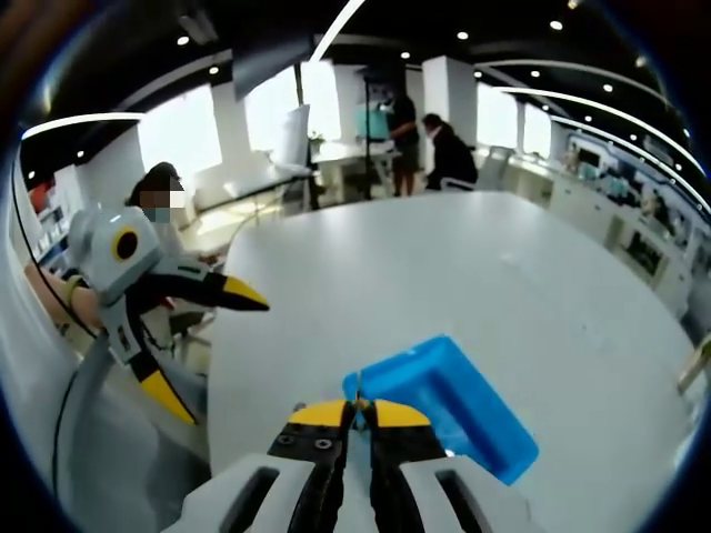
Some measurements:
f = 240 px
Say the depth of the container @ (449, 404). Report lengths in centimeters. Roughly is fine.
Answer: Depth: 22 centimeters.
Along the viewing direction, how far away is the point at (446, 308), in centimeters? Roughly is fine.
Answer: Approximately 35 centimeters.
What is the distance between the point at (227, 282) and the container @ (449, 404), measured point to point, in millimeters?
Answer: roughly 262 millimeters
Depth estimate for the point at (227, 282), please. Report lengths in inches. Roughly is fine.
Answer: The point at (227, 282) sits about 8 inches away.
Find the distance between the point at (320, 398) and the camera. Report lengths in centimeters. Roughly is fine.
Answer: Approximately 25 centimeters.
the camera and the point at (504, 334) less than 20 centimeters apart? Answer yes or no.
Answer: no
